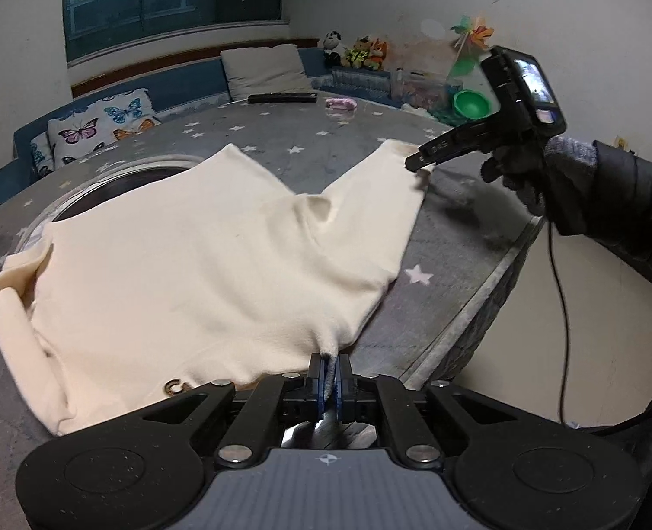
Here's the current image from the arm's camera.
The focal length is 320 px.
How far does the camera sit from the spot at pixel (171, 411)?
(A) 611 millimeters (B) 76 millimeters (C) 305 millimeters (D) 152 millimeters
(B) 76 millimeters
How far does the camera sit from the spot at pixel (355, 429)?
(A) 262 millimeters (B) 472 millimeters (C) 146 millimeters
(C) 146 millimeters
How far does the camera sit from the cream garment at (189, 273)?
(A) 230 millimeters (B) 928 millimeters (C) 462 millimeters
(A) 230 millimeters
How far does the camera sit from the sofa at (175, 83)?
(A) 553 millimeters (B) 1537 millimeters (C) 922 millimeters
(B) 1537 millimeters
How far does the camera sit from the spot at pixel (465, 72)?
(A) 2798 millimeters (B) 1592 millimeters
(B) 1592 millimeters
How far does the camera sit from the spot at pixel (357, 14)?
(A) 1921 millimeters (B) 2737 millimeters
(A) 1921 millimeters
